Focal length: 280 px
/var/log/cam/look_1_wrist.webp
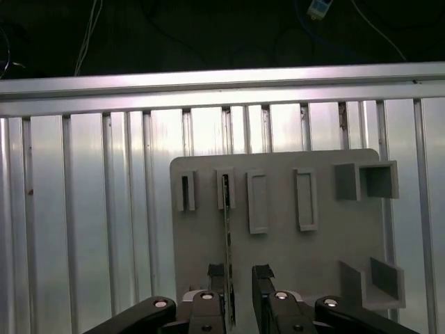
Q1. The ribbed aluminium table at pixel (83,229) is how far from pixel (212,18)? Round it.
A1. ~43 inches

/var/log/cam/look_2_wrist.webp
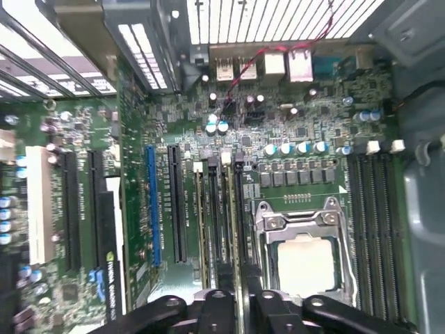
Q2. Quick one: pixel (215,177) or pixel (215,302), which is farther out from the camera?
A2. Pixel (215,177)

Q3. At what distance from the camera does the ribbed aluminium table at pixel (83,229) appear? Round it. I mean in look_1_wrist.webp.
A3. ~11 inches

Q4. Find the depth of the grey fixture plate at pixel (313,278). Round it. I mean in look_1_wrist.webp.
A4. ~10 inches

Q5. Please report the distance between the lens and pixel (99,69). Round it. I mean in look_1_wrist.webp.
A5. ~43 inches

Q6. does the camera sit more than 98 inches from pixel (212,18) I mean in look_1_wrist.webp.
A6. Nope

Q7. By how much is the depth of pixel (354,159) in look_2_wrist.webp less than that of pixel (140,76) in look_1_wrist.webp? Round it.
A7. 2 inches

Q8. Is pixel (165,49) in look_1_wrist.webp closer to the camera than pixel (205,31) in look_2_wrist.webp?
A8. Nope

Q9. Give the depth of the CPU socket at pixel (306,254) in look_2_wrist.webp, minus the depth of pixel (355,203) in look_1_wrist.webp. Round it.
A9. -2 inches

